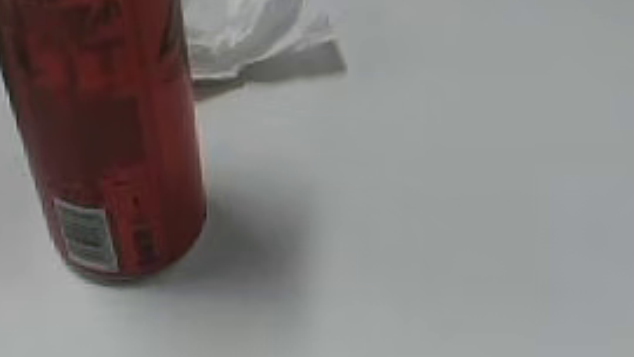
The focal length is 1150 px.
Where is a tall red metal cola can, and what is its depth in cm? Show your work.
Location: (81, 50)
Edges: (1, 74), (183, 29)
Size in pixels = √((183 − 1)² + (74 − 29)²) = 187 px
True size ≈ 5.3 cm
Depth = focal length × true size / size in pixels = 1150 × 5.3 / 187 = 32.6 cm
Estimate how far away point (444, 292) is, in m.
0.39
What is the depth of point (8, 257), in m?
0.40
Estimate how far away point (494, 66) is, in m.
0.46
